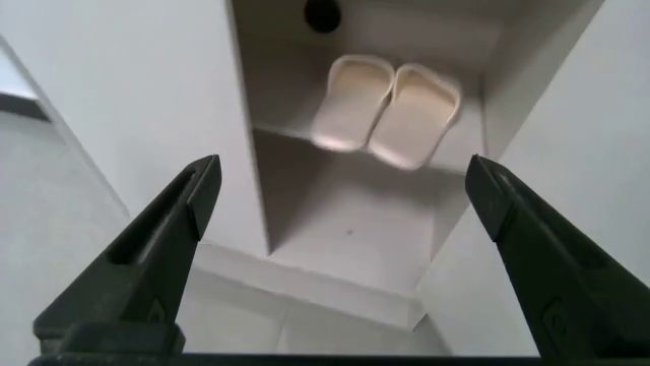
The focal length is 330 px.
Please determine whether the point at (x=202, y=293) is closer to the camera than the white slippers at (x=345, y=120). no
